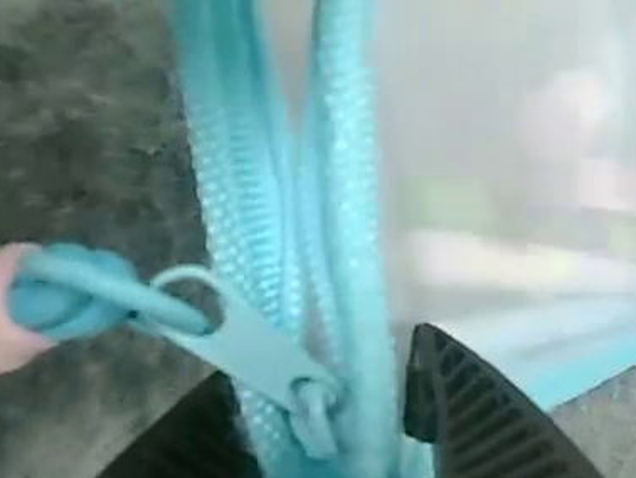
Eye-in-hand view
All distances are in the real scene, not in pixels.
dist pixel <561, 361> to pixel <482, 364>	11.8 centimetres
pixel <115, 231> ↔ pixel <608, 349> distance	15.9 centimetres
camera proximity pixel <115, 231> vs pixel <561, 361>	pixel <115, 231>
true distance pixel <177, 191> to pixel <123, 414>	5.2 centimetres
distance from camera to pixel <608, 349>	24.1 centimetres
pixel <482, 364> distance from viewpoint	11.7 centimetres
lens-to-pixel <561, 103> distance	23.7 centimetres
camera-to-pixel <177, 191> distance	18.4 centimetres
